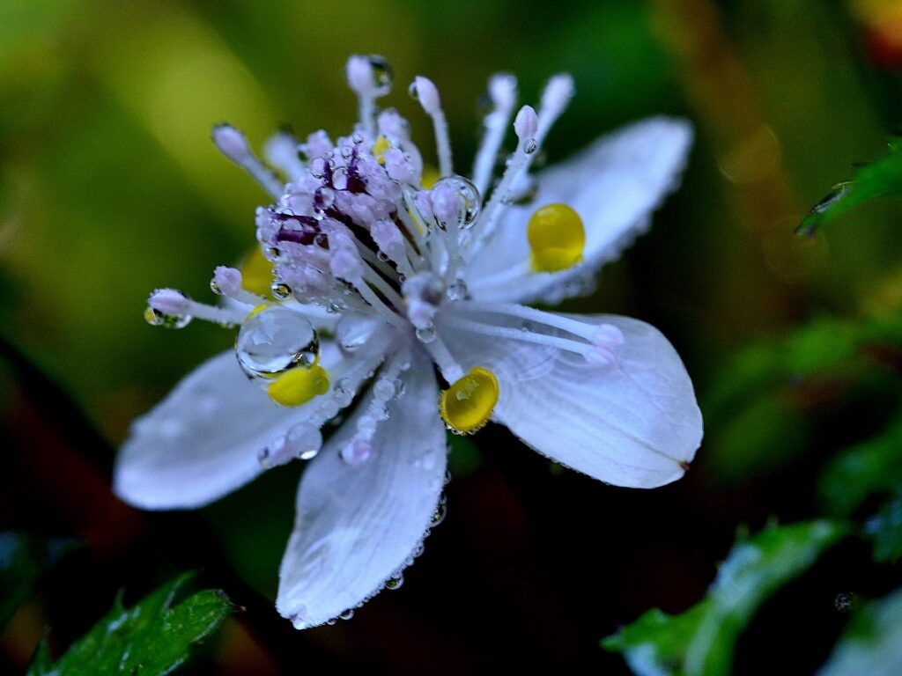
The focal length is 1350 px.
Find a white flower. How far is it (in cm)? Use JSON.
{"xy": [412, 318], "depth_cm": 2.8}
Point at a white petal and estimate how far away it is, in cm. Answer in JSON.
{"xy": [365, 508], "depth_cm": 2.9}
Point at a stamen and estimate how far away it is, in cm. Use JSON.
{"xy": [510, 174], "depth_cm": 3.0}
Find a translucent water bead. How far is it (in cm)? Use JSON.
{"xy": [275, 342], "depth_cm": 2.8}
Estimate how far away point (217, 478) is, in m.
0.032
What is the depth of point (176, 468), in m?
0.032
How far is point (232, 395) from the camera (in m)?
0.033
